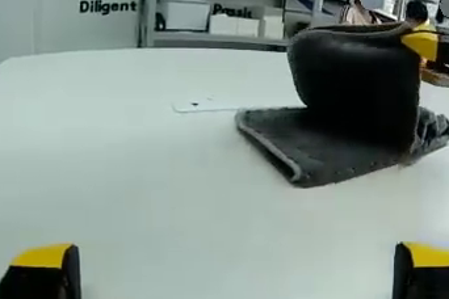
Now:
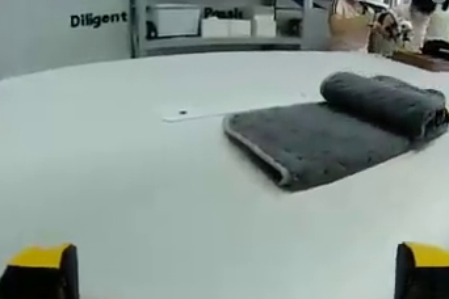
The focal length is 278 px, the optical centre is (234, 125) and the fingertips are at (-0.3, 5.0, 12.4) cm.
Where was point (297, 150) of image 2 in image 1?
[308, 149]
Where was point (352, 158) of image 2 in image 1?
[359, 160]
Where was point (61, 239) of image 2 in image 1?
[62, 231]
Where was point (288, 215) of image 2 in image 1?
[294, 214]
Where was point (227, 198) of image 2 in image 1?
[239, 191]
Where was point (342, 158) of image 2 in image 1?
[350, 160]
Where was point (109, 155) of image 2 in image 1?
[120, 141]
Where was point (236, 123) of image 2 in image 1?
[249, 119]
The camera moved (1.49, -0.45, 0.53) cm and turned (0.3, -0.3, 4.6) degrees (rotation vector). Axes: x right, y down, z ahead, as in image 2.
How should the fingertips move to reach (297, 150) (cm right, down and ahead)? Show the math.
Same point in image 1: (308, 149)
Lens distortion: too large to triangulate
Depth ≈ 25.9 cm
Right of the camera = (x - centre x) * depth / focal length = (297 - 234) * 25.9 / 278 = 5.9 cm
Down from the camera = (y - centre y) * depth / focal length = (150 - 125) * 25.9 / 278 = 2.3 cm
Offset = (right, down, depth) - fingertips = (5.9, 2.3, 25.9) - (-0.3, 5.0, 12.4) = (6.2, -2.7, 13.5) cm
Between the fingers? no
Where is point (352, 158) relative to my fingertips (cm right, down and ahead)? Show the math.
Same point in image 1: (359, 160)
Lens distortion: too large to triangulate
Depth ≈ 25.2 cm
Right of the camera ≈ 11.5 cm
Down from the camera ≈ 3.1 cm
Offset = (right, down, depth) - fingertips = (11.5, 3.1, 25.2) - (-0.3, 5.0, 12.4) = (11.8, -1.9, 12.8) cm
Between the fingers? no
